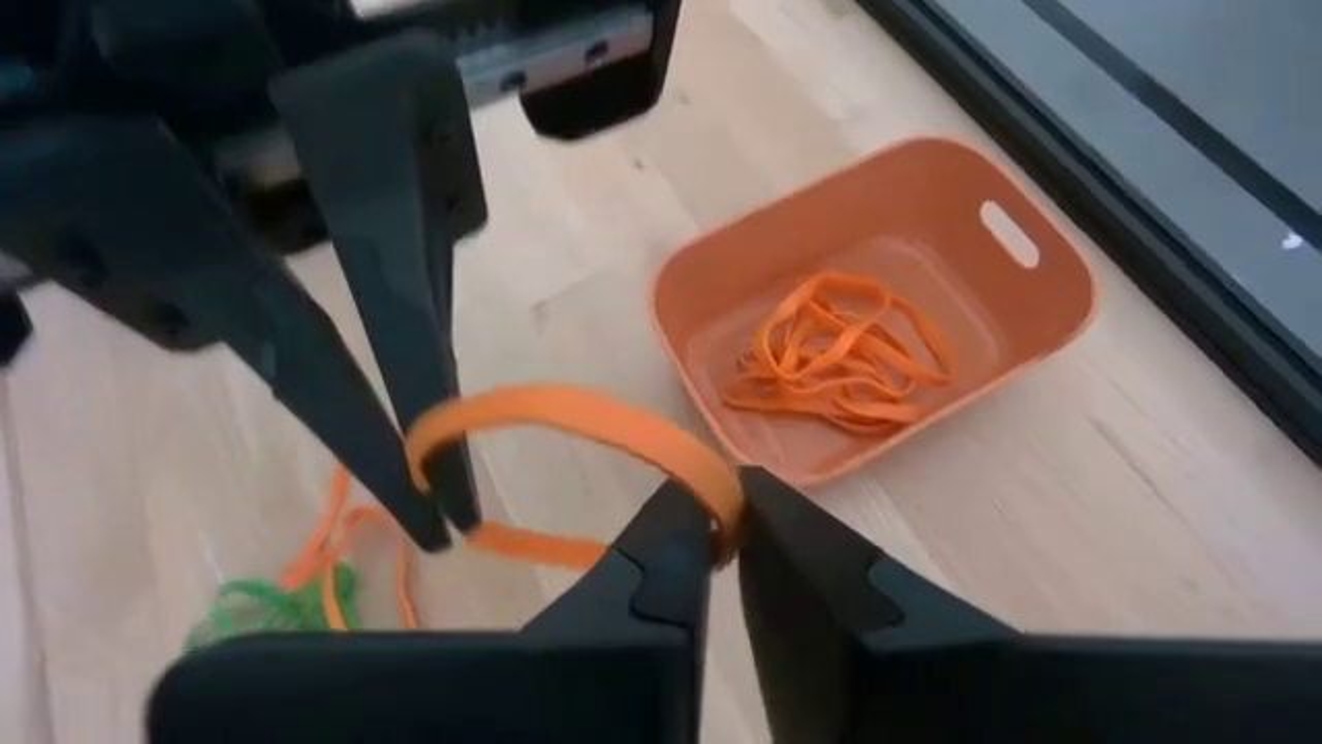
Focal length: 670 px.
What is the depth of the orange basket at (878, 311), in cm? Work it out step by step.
Physical span ≈ 10.8 cm
Edges: (811, 185), (936, 420)
Apparent span = √((936 − 811)² + (420 − 185)²) = 266 px
Depth = focal length × physical span / apparent span = 670 × 10.8 / 266 = 27.2 cm
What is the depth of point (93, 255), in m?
0.103
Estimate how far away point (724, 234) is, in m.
0.261
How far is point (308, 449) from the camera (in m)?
0.295
